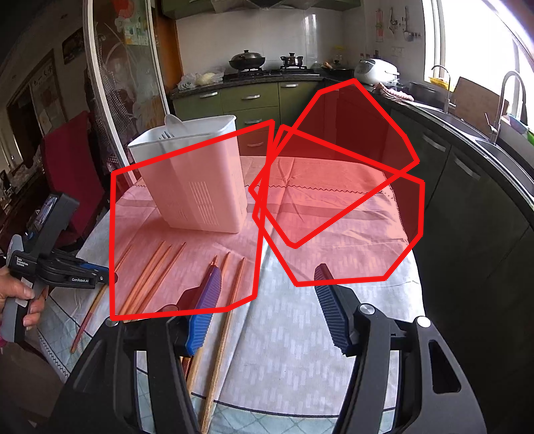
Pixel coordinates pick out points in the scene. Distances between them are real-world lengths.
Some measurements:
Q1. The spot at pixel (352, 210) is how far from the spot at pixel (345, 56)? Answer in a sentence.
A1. distance from the spot at pixel (345, 56) to the spot at pixel (352, 210) is roughly 2140 mm

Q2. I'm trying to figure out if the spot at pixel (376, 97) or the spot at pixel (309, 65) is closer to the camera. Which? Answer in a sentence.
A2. For the spot at pixel (376, 97) versus the spot at pixel (309, 65), closer to the camera is the spot at pixel (376, 97).

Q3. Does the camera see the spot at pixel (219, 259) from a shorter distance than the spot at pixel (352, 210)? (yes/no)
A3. yes

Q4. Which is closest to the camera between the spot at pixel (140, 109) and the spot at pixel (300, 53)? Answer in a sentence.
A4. Looking at the spot at pixel (140, 109) and the spot at pixel (300, 53), the camera sits closer to the spot at pixel (140, 109).

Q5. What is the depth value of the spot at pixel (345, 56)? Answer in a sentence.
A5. The photo places the spot at pixel (345, 56) at a depth of 1486 mm.

